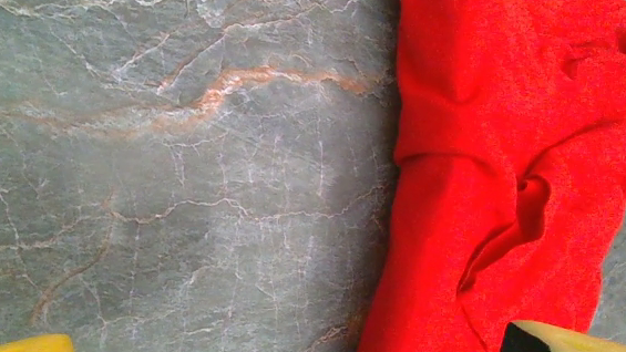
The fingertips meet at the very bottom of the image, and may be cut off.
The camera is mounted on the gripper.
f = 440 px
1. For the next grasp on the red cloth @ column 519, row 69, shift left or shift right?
right
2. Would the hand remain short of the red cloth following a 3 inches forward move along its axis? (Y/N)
Y
